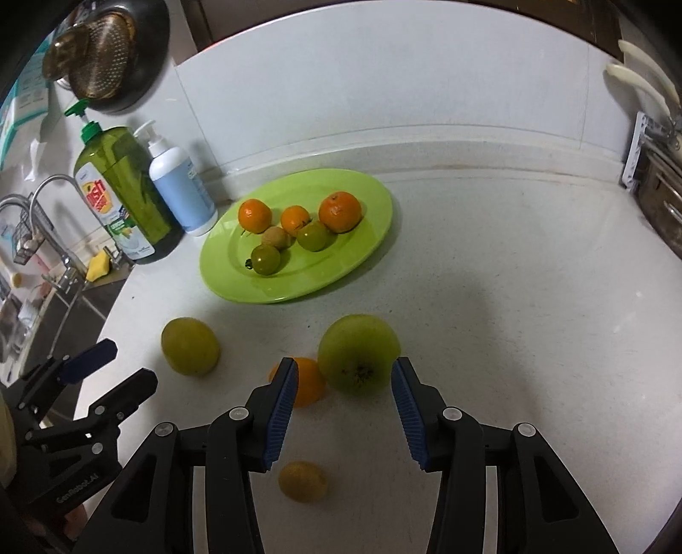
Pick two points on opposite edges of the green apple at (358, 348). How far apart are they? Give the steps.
Physical size: about 4.9 cm
Edges: (341, 392), (373, 315)
Apparent size = sqrt((373 - 341)^2 + (392 - 315)^2) = 83 px
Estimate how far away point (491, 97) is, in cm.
23.5
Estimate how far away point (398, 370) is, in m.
0.108
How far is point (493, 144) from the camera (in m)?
0.278
